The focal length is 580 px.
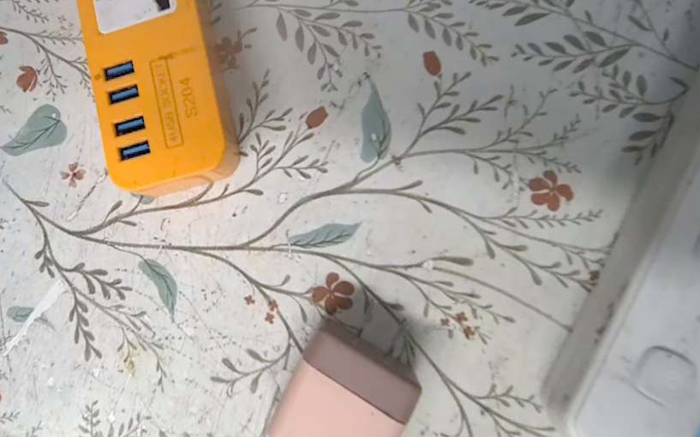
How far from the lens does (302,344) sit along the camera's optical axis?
242 mm

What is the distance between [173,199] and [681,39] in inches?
8.07

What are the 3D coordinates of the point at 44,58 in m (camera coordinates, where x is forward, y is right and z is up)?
(0.241, -0.142, 0.070)

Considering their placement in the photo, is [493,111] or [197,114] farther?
[493,111]

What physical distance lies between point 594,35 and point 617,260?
0.266 ft

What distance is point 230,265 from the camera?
242 mm

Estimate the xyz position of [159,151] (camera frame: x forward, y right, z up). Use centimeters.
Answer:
(21.2, -7.4, 2.5)

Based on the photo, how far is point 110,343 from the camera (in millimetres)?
240

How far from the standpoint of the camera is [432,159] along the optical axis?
0.803 feet

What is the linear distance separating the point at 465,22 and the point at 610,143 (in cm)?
6.9

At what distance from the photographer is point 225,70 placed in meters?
0.243

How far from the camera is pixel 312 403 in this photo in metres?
0.216

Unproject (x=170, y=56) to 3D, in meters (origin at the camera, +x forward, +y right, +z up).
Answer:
(0.213, -0.070, 0.060)

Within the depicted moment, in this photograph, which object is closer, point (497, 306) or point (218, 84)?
point (218, 84)

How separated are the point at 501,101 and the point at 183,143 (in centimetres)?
12.7

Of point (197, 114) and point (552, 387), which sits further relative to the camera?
point (552, 387)

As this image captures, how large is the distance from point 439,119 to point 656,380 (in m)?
0.107

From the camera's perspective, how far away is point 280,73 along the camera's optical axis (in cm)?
24.4

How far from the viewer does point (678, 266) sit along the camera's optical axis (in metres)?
0.216

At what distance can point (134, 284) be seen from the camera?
241 mm

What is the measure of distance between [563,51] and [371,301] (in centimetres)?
11.8
